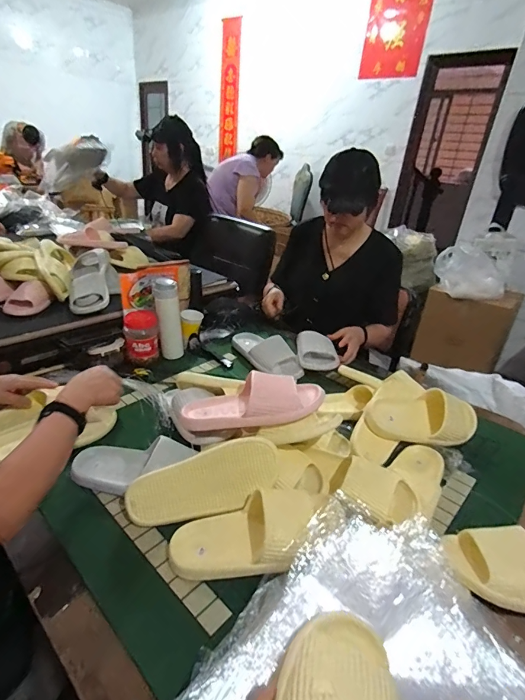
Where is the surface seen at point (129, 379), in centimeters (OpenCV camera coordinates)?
(-32.9, 7.2, 93.0)

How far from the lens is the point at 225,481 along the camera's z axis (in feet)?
2.04

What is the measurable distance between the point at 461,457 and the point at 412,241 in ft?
5.89

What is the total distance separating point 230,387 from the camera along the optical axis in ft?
2.51

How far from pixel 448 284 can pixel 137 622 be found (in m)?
2.08

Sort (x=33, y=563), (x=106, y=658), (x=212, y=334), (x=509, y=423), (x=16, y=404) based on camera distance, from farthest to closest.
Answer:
(x=212, y=334) → (x=509, y=423) → (x=16, y=404) → (x=33, y=563) → (x=106, y=658)

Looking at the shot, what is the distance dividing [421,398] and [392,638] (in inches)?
18.63

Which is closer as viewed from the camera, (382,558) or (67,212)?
(382,558)

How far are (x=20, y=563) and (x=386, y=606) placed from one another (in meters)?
0.50

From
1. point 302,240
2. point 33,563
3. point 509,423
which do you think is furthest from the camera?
point 302,240

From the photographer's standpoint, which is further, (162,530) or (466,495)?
(466,495)

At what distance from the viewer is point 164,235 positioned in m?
1.85

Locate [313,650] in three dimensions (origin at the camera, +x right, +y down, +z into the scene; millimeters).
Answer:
(51, 306, 398)

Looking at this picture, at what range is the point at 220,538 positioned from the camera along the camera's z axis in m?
0.57

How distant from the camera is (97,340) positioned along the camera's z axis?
103.0cm

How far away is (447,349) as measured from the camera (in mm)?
2138

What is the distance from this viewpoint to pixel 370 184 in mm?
1150

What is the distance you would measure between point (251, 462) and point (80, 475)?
0.31 metres

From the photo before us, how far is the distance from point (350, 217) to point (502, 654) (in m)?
1.12

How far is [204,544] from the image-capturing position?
564 millimetres

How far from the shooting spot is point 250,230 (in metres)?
1.77

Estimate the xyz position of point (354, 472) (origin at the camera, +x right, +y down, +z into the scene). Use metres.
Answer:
(0.149, 0.200, 0.643)
